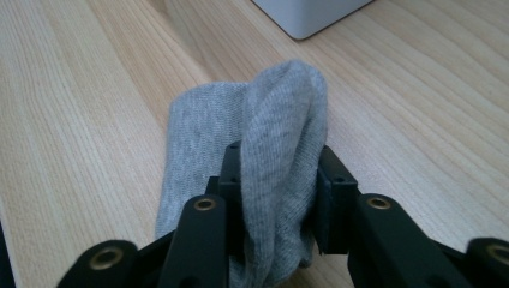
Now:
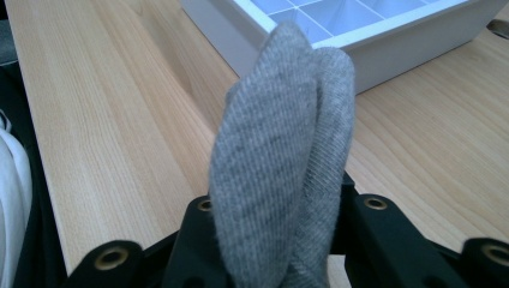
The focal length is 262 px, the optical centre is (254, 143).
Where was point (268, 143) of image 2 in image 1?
moved
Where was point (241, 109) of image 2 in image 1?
moved
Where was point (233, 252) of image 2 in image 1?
moved
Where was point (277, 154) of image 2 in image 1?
moved
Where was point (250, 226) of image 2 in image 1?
moved
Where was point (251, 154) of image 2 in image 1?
moved
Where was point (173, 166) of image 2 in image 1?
[144, 114]
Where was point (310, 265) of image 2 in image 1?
moved
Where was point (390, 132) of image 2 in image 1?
[471, 29]
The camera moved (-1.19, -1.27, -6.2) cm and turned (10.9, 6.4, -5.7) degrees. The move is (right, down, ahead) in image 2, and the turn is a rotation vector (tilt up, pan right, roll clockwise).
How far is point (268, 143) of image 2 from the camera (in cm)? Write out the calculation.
Same point in image 1: it moved, so can't triangulate
Depth by eye: about 5.6 cm
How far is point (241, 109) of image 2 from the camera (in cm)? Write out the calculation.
Same point in image 1: it moved, so can't triangulate
Depth by eye: about 5.6 cm
